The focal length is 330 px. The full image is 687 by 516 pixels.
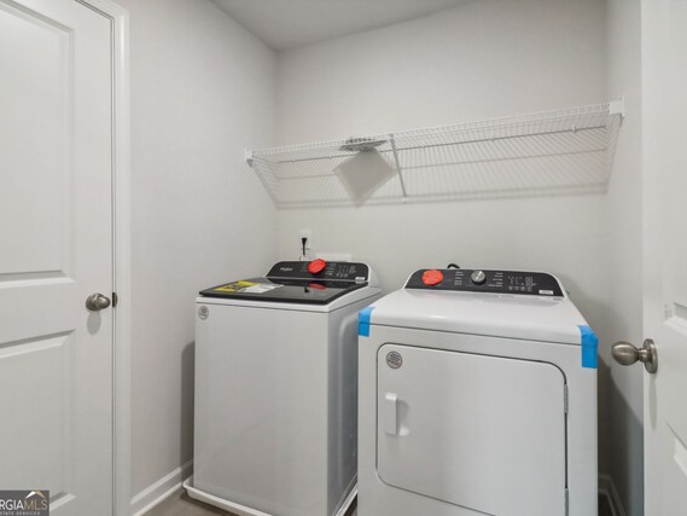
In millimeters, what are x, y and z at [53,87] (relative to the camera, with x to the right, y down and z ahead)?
(-1050, -620, 1247)

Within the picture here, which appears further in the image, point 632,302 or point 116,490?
point 116,490

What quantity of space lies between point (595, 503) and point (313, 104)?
2.46 meters

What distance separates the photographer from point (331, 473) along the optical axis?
1.37 metres

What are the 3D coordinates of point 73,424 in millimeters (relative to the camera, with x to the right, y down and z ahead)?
(-1046, 647, 1328)

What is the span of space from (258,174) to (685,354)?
2.22m

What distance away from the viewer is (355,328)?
1589 millimetres

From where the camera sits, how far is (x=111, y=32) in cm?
142

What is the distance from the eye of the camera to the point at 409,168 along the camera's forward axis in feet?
6.68

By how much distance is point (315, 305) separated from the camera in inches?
54.0

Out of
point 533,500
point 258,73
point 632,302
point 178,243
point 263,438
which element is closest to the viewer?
point 533,500

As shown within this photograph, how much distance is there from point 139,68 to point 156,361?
1.36 metres

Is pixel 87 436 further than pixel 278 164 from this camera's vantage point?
No

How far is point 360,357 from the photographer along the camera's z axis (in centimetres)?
126

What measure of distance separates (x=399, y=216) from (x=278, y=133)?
3.70 ft

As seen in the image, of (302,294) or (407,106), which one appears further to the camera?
(407,106)

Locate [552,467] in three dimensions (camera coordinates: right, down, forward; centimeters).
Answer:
(64, 64, 97)

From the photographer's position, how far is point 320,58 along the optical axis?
2.29 meters

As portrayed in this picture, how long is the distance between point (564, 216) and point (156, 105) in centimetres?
212

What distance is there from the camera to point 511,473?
1013 mm

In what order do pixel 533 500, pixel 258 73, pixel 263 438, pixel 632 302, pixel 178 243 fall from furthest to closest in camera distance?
pixel 258 73, pixel 178 243, pixel 263 438, pixel 632 302, pixel 533 500

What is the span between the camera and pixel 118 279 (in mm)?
1465

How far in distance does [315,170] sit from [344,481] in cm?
182
